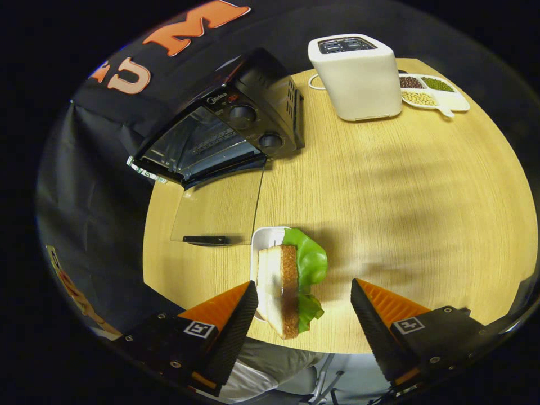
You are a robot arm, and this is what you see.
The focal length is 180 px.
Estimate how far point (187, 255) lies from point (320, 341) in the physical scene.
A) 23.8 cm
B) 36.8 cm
B
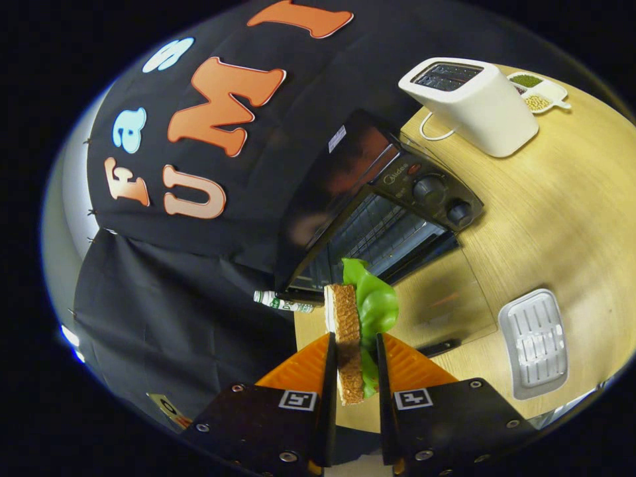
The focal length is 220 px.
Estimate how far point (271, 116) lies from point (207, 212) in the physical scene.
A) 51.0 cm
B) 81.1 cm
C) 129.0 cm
A
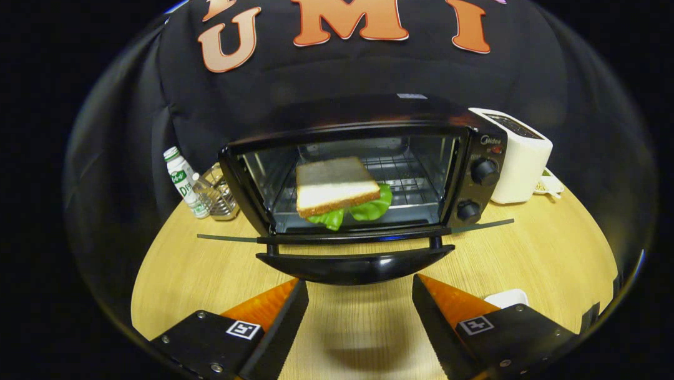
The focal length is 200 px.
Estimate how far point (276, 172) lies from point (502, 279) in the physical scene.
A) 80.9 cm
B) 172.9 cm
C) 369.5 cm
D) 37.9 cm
D
